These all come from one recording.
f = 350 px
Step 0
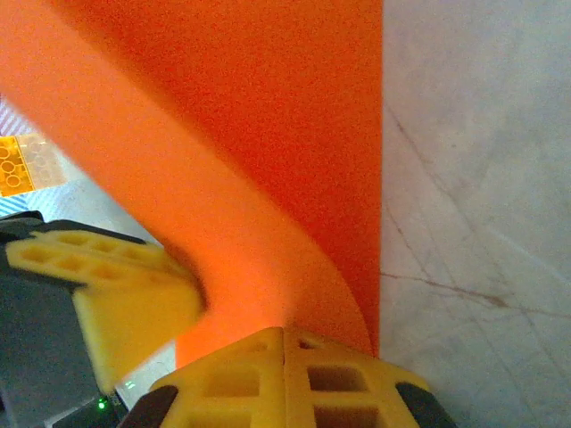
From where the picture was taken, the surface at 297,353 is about 3.0 inches away.
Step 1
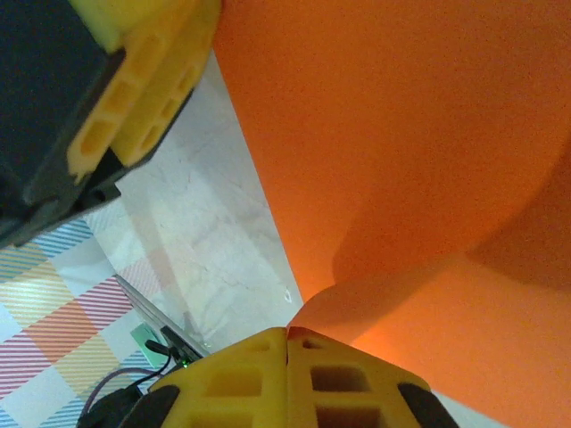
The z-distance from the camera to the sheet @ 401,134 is 3.3 inches.
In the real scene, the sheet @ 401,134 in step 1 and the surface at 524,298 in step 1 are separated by 1.9 inches, point to point.
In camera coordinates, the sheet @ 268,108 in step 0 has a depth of 2.4 inches.
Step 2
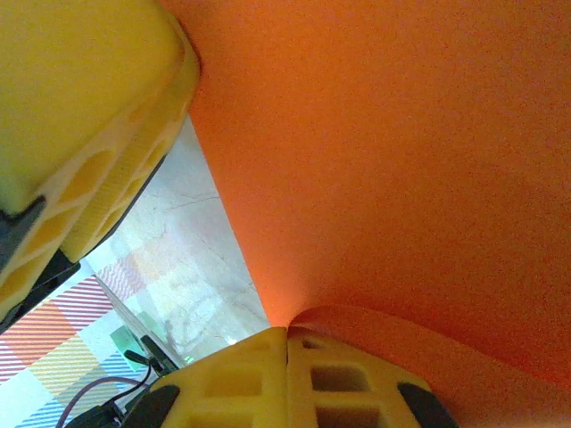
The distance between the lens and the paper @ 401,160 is 2.1 inches.
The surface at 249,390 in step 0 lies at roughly 2.8 inches from the camera.
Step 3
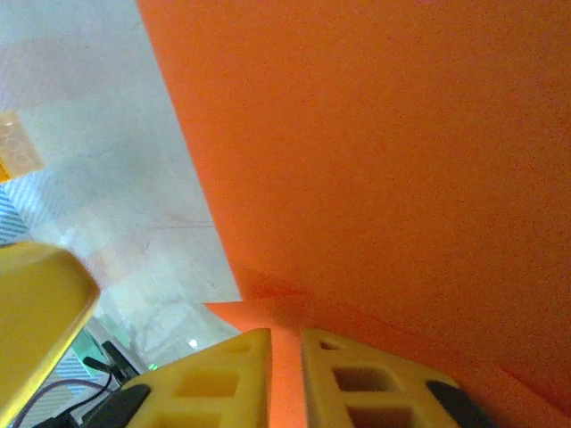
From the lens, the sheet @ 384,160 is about 2.1 inches away.
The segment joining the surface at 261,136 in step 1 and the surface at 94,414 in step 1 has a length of 15.6 inches.
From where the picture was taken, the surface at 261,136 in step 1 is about 4.8 inches away.
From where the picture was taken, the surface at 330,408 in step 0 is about 2.3 inches away.
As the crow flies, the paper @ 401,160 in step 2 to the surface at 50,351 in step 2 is 29.3 inches.
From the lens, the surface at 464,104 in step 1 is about 2.8 inches away.
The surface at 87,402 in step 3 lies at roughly 16.0 inches from the camera.
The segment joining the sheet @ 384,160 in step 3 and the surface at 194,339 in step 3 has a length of 5.9 inches.
